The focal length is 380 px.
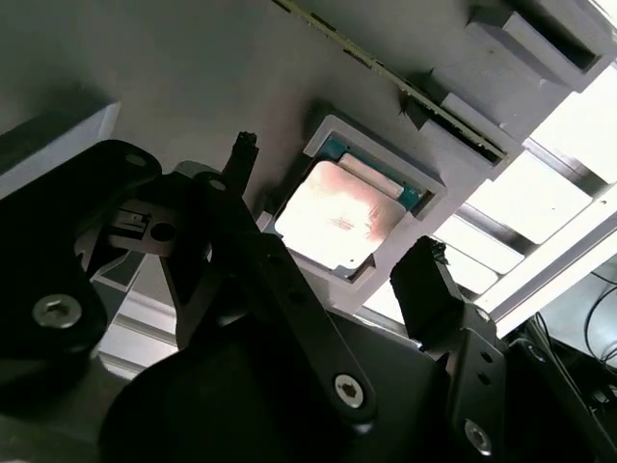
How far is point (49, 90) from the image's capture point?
0.142 m

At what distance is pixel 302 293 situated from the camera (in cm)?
8.0

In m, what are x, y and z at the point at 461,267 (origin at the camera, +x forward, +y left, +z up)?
(0.198, -0.080, -0.020)

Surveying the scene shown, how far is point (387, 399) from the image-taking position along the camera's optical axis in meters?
0.071

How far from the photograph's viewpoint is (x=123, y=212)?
0.298 feet

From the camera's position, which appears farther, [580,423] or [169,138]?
[169,138]

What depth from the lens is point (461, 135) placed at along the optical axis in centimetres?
12.8

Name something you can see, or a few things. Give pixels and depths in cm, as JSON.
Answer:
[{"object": "cpu", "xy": [334, 216], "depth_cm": 15.4}]

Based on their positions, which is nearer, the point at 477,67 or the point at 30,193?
the point at 30,193

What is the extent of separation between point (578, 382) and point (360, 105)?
193.2 centimetres

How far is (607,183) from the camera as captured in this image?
0.170m

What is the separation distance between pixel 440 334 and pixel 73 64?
15.7 cm

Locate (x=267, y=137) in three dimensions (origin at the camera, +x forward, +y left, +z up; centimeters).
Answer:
(15.1, 1.5, 3.6)

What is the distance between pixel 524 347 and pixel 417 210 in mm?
68

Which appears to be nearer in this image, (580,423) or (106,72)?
(580,423)

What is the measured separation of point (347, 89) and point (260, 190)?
0.180 feet

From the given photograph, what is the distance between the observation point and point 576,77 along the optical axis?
115mm

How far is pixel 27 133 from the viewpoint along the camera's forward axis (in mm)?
110
